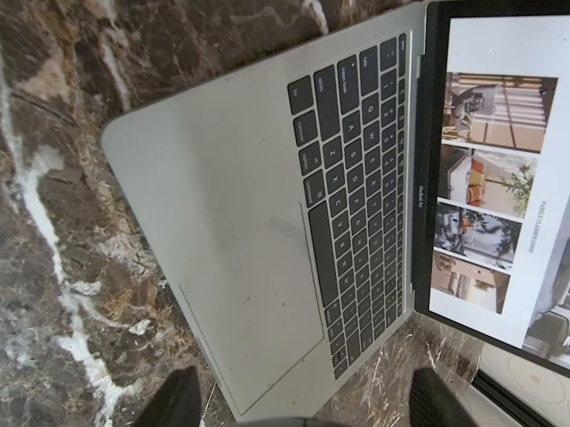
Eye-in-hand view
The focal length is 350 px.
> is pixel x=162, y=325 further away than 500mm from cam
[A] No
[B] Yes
A
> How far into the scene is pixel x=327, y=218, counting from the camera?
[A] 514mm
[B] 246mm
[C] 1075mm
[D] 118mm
B
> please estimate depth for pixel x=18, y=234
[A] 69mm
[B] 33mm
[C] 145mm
C
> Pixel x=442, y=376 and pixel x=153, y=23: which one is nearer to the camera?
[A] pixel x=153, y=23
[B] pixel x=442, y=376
A
